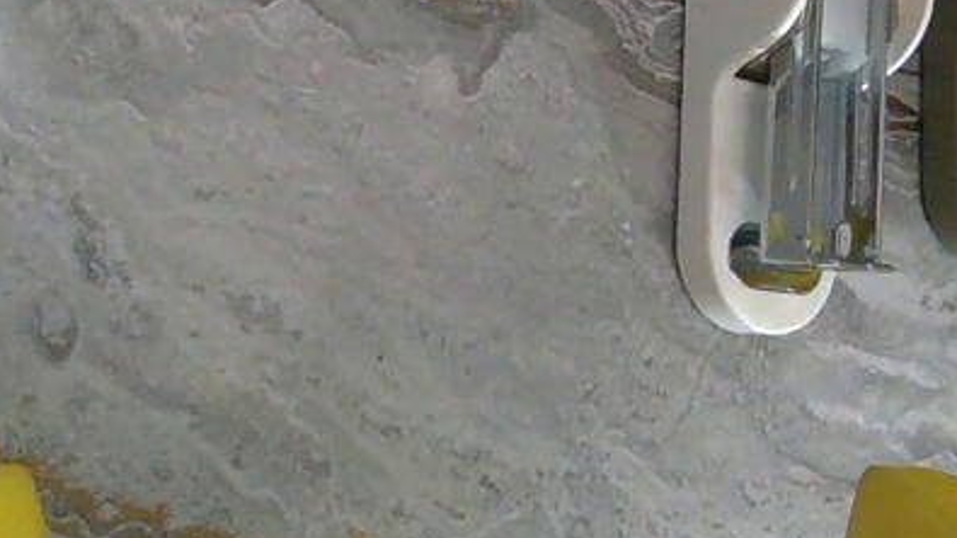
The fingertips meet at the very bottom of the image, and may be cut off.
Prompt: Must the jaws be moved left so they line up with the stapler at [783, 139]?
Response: no

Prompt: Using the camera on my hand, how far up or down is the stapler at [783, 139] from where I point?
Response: up by 1.4 centimeters

